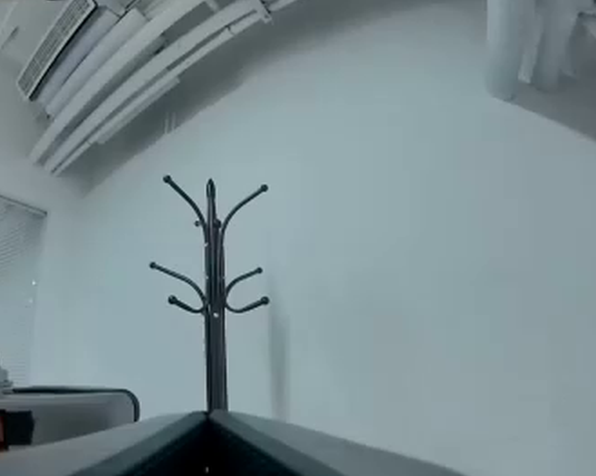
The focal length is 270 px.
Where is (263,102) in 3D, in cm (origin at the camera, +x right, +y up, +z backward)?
(-14.9, 72.0, -141.3)

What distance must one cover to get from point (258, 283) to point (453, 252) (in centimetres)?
70.0

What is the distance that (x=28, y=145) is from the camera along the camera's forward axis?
1.487 m

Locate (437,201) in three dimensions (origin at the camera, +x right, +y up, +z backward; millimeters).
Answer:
(478, 128, -964)

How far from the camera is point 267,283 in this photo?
3.515 feet

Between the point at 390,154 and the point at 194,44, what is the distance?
1145 millimetres

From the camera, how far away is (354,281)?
967mm

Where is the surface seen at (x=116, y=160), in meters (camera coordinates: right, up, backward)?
(-1.395, 0.684, -1.857)

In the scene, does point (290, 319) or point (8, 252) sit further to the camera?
point (8, 252)

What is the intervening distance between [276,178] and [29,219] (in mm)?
1851

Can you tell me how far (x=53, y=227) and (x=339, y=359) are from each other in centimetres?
219.9

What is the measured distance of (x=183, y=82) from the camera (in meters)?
1.821

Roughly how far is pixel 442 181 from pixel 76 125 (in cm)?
218.1

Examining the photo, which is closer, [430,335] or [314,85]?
[430,335]

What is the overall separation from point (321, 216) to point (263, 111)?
0.693m

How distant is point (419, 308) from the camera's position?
871 millimetres

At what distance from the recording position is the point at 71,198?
180.0cm

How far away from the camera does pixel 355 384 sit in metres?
0.843

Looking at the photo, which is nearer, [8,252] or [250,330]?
[250,330]

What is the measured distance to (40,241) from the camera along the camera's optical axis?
1.442 meters

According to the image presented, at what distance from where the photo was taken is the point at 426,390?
2.546 feet

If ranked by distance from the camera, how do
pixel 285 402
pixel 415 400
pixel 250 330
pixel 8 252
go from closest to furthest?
pixel 415 400
pixel 285 402
pixel 250 330
pixel 8 252

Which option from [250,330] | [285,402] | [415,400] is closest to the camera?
[415,400]
